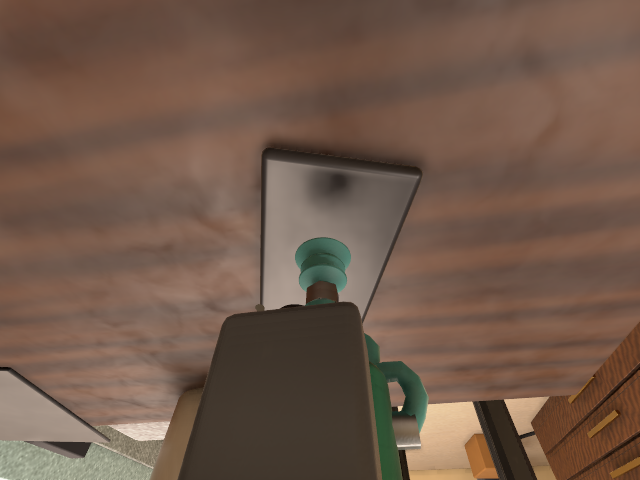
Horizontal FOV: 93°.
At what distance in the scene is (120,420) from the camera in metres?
0.377

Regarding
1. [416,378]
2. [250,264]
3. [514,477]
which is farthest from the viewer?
[514,477]

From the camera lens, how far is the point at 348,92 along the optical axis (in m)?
0.122

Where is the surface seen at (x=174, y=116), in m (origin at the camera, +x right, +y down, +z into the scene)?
(-0.062, -0.053, 0.129)

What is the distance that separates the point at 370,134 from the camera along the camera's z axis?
13.3 centimetres

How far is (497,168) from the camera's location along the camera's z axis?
14.3 cm

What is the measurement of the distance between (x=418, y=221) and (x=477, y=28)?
8.7cm

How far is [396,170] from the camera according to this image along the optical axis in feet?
0.450

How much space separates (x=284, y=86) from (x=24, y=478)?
2.235m

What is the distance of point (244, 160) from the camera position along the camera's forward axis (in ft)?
0.466

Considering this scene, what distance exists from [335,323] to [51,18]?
143 millimetres

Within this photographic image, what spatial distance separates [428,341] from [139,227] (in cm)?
22.3

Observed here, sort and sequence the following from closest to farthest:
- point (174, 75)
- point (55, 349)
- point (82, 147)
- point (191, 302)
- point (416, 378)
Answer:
1. point (416, 378)
2. point (174, 75)
3. point (82, 147)
4. point (191, 302)
5. point (55, 349)

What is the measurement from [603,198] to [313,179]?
0.148 metres

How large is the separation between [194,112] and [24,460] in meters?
2.175

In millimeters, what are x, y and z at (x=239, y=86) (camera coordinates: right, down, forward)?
(-32, -61, 121)

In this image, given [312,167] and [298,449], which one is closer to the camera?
[298,449]

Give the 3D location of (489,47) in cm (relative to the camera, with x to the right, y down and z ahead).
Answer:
(6.2, -7.1, 11.1)

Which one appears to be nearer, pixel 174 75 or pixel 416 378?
pixel 416 378

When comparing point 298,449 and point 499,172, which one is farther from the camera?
point 499,172

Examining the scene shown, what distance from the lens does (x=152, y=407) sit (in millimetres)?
347

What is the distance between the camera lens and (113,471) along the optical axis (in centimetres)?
188.0

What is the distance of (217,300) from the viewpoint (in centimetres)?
21.3
